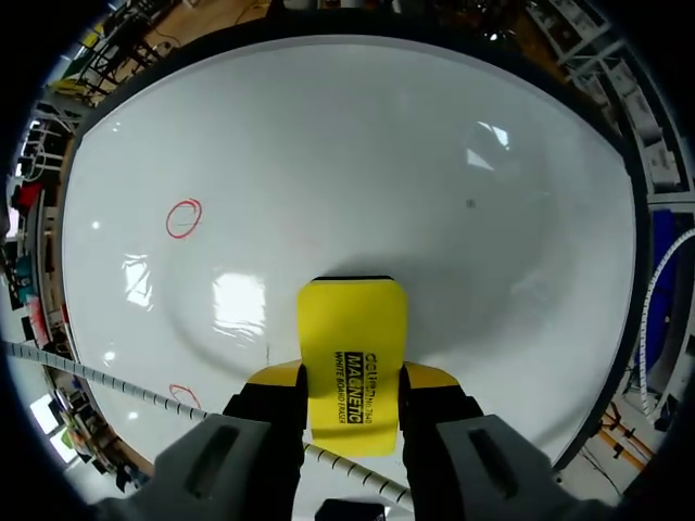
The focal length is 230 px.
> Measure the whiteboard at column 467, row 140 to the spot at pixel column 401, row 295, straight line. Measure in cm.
11.1 cm
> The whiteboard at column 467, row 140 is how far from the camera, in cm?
11.8 cm
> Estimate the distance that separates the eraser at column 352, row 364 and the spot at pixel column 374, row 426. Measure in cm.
3.8 cm
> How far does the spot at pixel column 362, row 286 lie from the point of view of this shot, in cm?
9.1 cm
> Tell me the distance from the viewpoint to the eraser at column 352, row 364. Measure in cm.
9.0 cm
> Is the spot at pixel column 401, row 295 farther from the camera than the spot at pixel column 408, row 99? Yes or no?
No
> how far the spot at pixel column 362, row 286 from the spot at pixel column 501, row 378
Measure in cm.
14.1 cm
